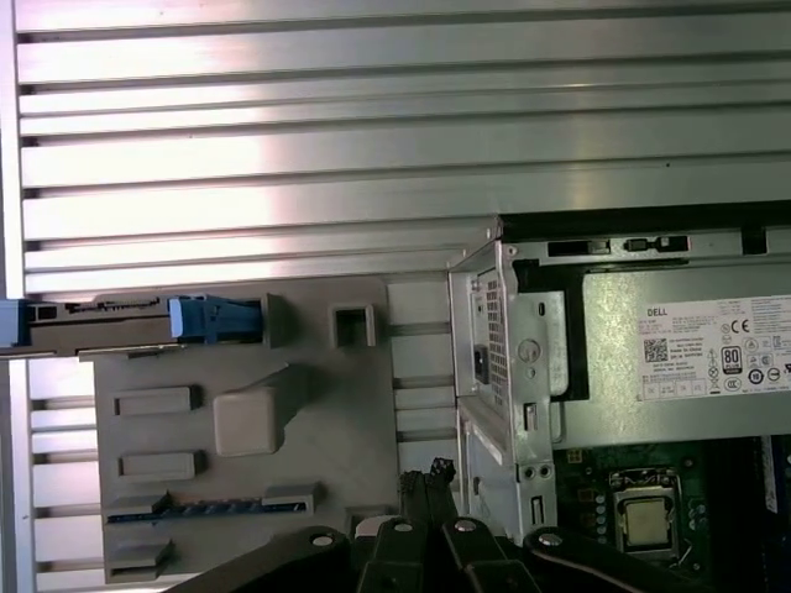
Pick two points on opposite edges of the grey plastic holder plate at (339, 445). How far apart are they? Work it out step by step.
Real size: about 21.5 cm
Edge pixels: (98, 435), (393, 417)
Size in pixels = sqrt((393 - 98)^2 + (435 - 417)^2) = 296 px
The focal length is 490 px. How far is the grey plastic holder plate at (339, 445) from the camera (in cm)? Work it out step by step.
Distance from the camera = focal length * real size / size in pixels = 490 * 21.5 / 296 = 35.6 cm
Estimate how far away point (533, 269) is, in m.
0.20
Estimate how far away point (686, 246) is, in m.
0.20
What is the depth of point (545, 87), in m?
0.38
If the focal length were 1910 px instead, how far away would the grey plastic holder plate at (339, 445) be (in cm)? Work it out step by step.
Distance from the camera = focal length * real size / size in pixels = 1910 * 21.5 / 296 = 138.7 cm
